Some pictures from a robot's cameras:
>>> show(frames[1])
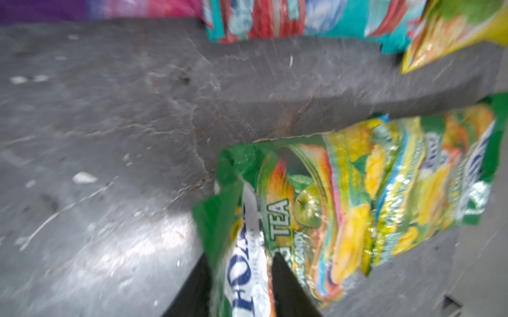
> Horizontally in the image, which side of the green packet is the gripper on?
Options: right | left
left
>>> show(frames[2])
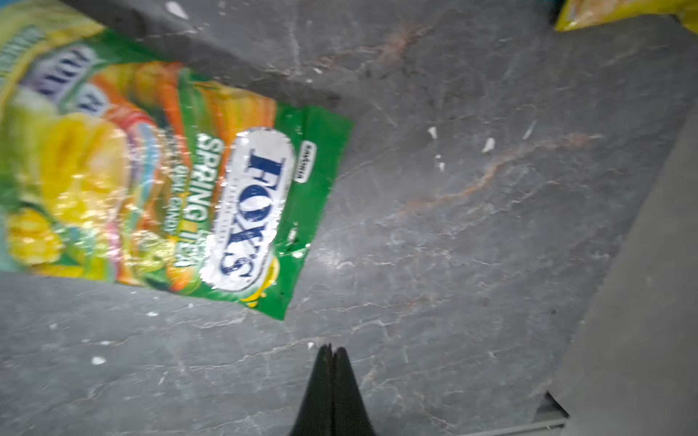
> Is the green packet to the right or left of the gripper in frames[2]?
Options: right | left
left
